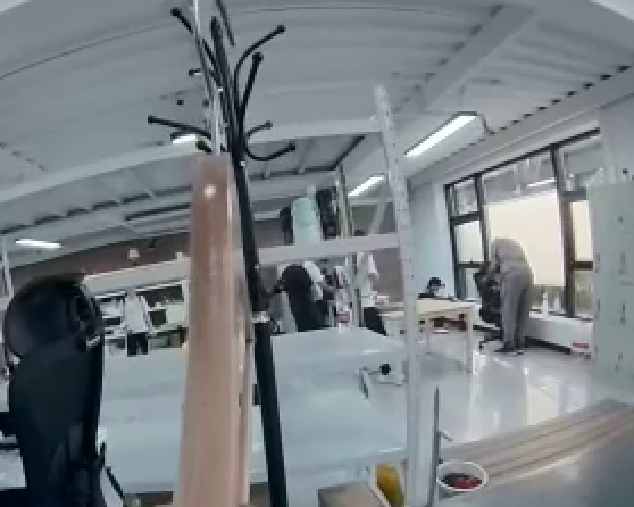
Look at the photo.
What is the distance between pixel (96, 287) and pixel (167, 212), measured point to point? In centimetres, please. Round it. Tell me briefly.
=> distance from pixel (96, 287) to pixel (167, 212) is roughly 338 cm
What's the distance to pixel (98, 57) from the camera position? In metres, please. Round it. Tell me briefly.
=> In this image, the depth of pixel (98, 57) is roughly 1.83 m.
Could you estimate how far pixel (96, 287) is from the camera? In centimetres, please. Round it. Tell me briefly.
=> Looking through the camera, pixel (96, 287) is about 104 cm away.
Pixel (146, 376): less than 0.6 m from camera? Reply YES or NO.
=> NO
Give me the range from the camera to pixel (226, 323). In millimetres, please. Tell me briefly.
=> Seen from the camera, pixel (226, 323) lies at a depth of 90 mm.
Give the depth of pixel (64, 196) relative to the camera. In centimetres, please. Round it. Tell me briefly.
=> The range from the camera to pixel (64, 196) is 125 cm.
